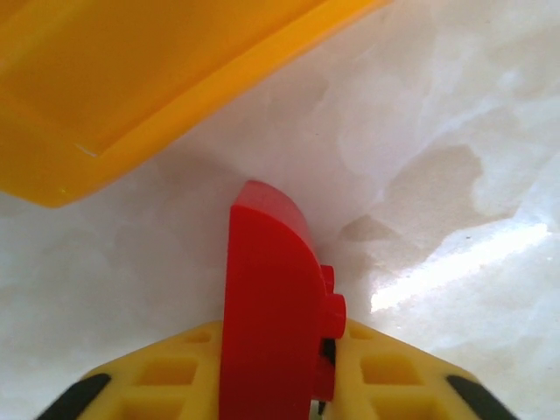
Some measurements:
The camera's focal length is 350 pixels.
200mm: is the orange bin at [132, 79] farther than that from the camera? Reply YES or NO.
NO
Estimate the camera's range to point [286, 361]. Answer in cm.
6.7cm
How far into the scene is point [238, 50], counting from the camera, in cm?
8.3cm
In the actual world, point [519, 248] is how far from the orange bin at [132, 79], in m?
0.112m
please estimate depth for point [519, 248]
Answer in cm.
9.4cm
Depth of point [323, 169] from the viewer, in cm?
9.0cm
